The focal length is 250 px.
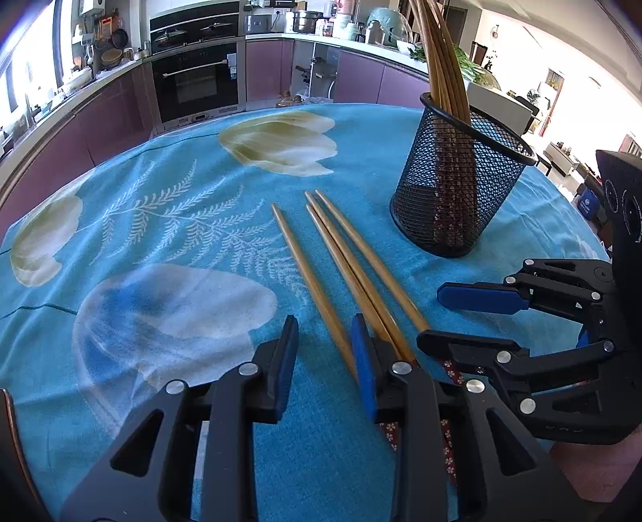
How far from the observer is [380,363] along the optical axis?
82 mm

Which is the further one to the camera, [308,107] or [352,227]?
[308,107]

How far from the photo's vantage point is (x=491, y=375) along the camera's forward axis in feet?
0.261

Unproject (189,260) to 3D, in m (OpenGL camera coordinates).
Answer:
(-0.086, -0.001, -0.143)

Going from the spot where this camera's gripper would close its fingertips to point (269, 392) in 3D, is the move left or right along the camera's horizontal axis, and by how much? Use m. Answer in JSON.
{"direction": "left", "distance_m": 0.017}

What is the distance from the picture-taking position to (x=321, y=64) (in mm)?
1269

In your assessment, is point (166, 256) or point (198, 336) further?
point (166, 256)

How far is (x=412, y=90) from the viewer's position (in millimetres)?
703

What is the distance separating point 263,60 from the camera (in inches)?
63.24

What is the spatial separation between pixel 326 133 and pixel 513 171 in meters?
0.204

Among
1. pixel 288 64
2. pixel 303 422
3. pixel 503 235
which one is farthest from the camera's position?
pixel 288 64

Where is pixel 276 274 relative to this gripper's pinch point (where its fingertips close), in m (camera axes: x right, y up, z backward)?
(-0.028, 0.026, -0.016)

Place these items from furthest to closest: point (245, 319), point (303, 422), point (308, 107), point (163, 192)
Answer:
point (308, 107) → point (163, 192) → point (245, 319) → point (303, 422)

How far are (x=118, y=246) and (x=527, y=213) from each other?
16.68 inches

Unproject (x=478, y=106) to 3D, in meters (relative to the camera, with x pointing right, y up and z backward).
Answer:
(0.503, 0.496, -0.568)

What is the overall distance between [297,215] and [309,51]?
1.810m

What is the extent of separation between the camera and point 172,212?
0.165 meters

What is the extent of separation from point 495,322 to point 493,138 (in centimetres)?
14.1

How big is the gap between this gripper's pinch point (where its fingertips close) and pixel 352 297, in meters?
0.024

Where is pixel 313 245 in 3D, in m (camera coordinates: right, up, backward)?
(-0.007, 0.009, -0.162)

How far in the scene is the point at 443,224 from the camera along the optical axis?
0.157 metres

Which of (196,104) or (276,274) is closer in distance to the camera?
(276,274)

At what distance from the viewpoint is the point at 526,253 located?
0.185 m

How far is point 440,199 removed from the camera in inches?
5.90

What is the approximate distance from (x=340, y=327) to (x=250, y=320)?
1.93 inches

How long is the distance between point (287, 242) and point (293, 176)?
7.5 centimetres

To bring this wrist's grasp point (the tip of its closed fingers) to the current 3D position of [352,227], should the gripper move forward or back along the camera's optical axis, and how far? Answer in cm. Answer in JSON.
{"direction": "forward", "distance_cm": 4.3}
